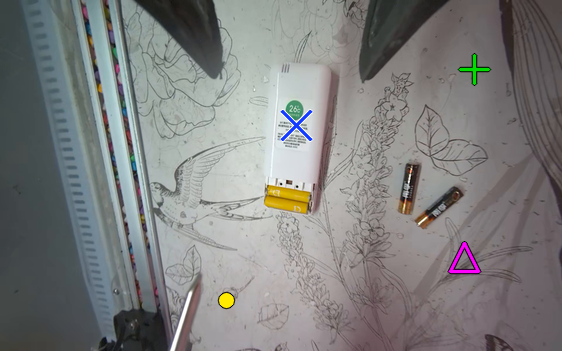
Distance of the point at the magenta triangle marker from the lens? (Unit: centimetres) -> around 18.5 cm
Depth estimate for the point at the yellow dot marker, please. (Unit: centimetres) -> around 25.3 cm
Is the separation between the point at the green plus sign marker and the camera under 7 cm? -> no
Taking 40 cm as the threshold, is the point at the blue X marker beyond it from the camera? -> no
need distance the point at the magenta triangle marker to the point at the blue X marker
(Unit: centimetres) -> around 19.3 cm
